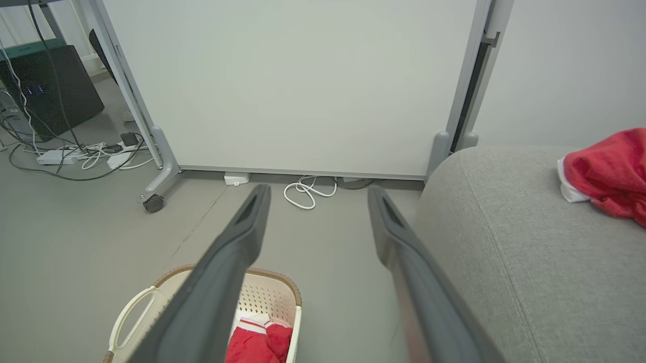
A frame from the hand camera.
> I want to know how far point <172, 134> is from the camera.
86 cm
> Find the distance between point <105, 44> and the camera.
71 cm
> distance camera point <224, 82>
72 cm
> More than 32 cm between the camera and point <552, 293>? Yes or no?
no
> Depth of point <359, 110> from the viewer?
71 cm
